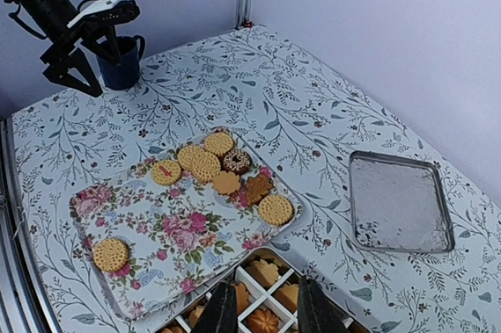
Would the round golden cookie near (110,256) sit on the left once the photo is rotated through 180 degrees? Answer: no
In standard image coordinates, is the x value of the round golden cookie greater than half the image width? Answer: no
